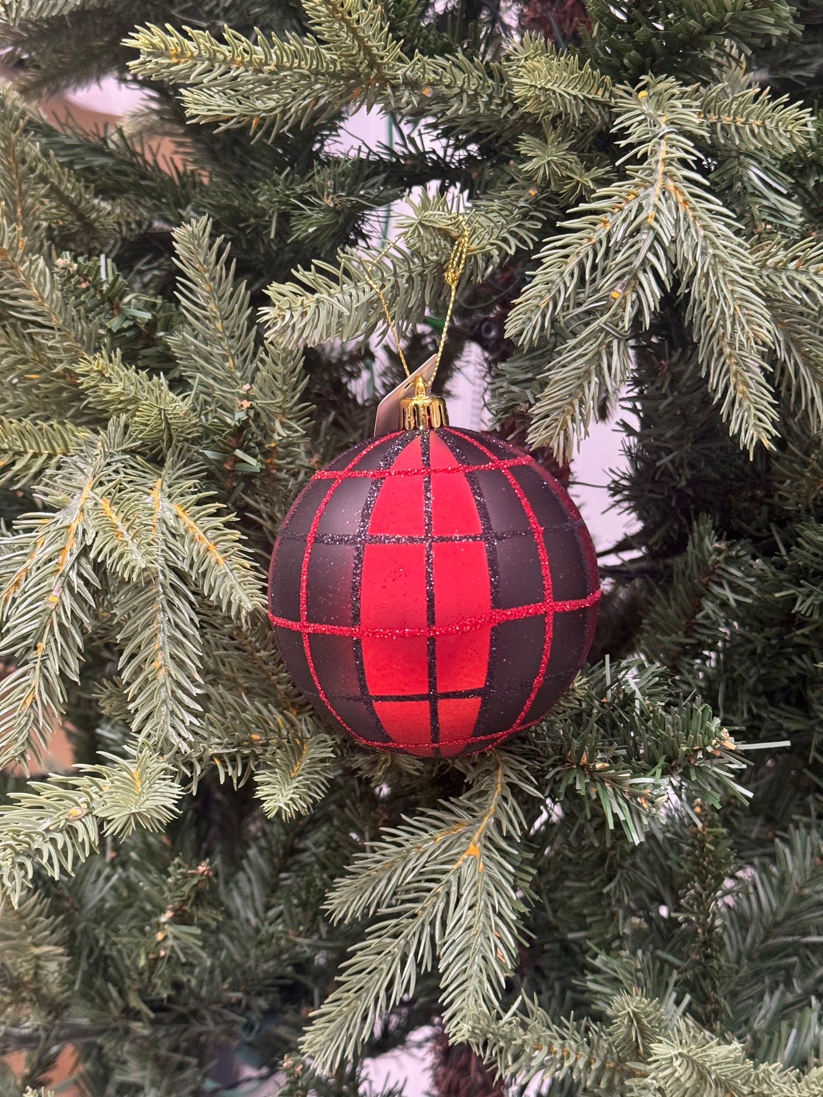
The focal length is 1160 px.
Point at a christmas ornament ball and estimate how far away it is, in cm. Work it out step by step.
Position in the image: (433, 591)
Endpoints: (289, 667), (575, 512)
Span in pixels = sqrt((575 - 289)**2 + (667 - 512)**2) = 325 px
Physical span ~ 7.8 cm
Distance from the camera = focal length * physical span / span in pixels = 1160 * 7.8 / 325 = 27.8 cm
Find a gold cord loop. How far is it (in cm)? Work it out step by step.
Position in the image: (451, 281)
Endpoints: (398, 356), (464, 220)
Span in pixels = sqrt((464 - 398)**2 + (356 - 220)**2) = 151 px
Physical span ~ 3.8 cm
Distance from the camera = focal length * physical span / span in pixels = 1160 * 3.8 / 151 = 29.2 cm
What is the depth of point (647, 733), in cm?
29.7
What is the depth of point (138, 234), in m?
0.35
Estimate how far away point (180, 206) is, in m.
0.35
